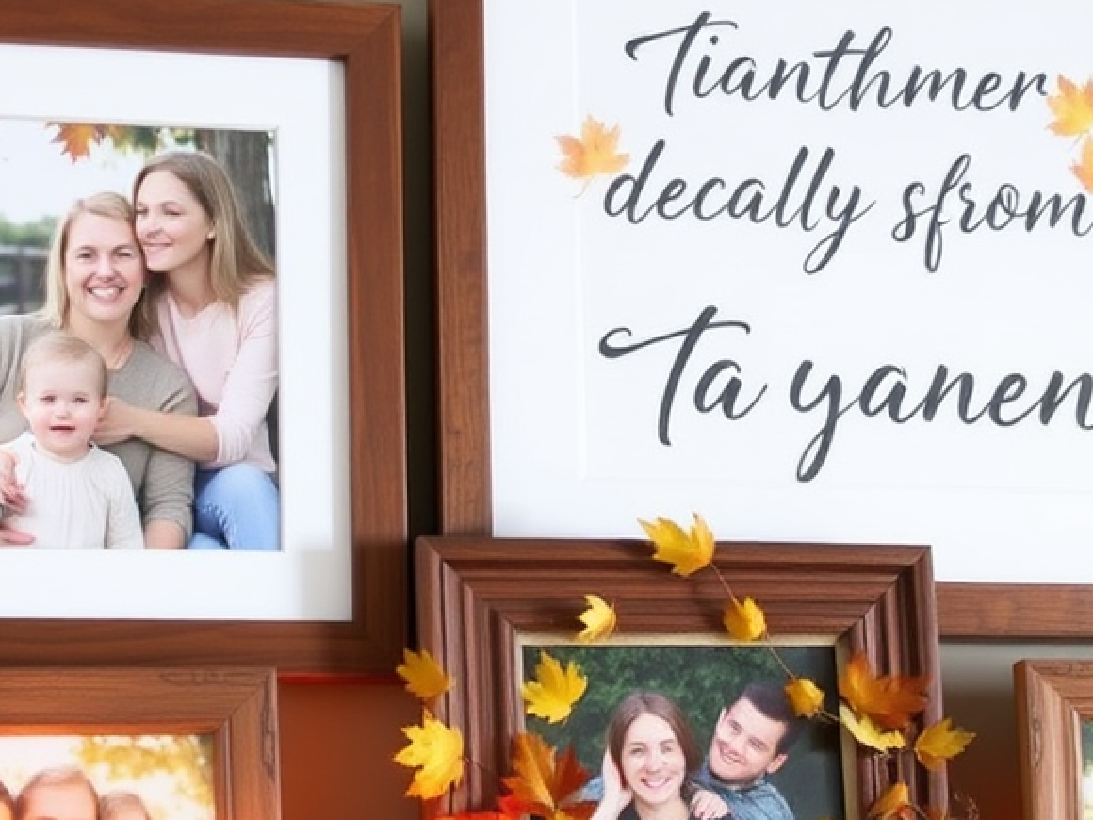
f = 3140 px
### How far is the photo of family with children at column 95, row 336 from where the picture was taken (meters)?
About 1.814 m.

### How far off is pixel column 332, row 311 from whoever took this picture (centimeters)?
About 183.8 cm.

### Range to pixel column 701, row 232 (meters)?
About 1.894 m.

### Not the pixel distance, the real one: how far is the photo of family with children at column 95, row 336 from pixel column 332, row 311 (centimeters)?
About 13.9 cm.

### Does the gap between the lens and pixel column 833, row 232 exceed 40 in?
Yes.

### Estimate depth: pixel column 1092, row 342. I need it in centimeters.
About 194.0 cm.

